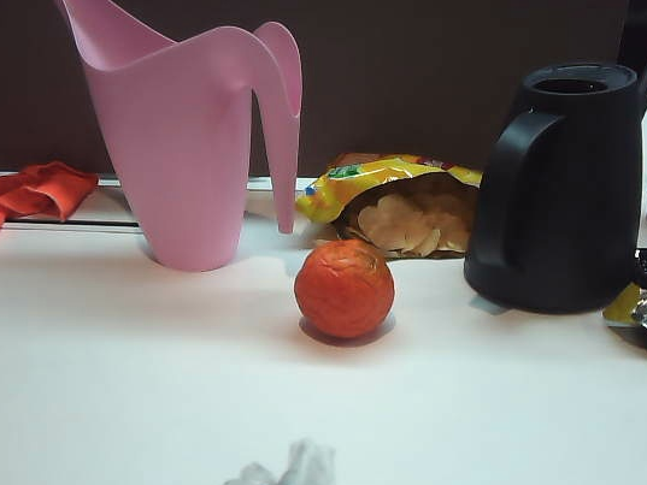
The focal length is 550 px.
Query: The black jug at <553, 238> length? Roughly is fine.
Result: 20 cm
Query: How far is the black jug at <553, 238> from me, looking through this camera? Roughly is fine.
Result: 41 cm
